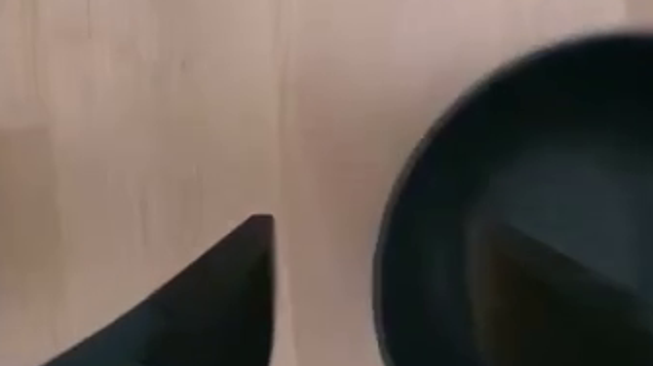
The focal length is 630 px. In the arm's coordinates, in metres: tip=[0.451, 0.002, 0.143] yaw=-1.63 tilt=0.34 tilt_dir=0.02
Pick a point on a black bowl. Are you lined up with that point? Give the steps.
Black bowl: at (646, 238)
Spot straight below the gripper: (336, 187)
Offset right in the image ≈ 0.120 m
Offset up in the image ≈ -0.020 m
Image right, in the arm's axes = (cos(yaw), sin(yaw)) = (cos(-1.63), sin(-1.63)) = (-0.059, -0.998)
Image up, in the arm's axes = (-sin(yaw), cos(yaw)) = (0.998, -0.059)
Move = offset right · image right + offset up · image up = 0.120 · (-0.059, -0.998) + (-0.020) · (0.998, -0.059) = (-0.027, -0.119) m
Goal = tip + move = (0.451, 0.002) + (-0.027, -0.119) = (0.424, -0.117) m
Length of the move = √((-0.027)² + (-0.119)²) = 0.122 m
Lined up (within 0.02 m)? 0.122 ≥ 0.02, so no
